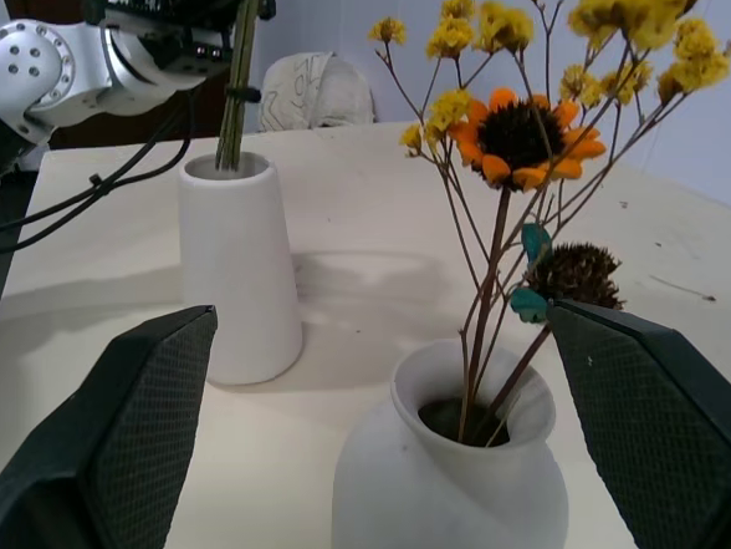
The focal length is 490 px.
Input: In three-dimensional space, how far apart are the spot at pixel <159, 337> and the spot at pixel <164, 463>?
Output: approximately 1.9 cm
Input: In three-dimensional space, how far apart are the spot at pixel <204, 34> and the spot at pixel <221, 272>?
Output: approximately 13.8 cm
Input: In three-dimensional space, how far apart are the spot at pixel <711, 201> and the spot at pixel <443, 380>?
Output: approximately 64.6 cm
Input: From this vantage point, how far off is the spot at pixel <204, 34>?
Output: approximately 28.1 cm
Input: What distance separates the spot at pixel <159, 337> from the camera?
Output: approximately 7.3 cm
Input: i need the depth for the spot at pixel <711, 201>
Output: approximately 64.7 cm
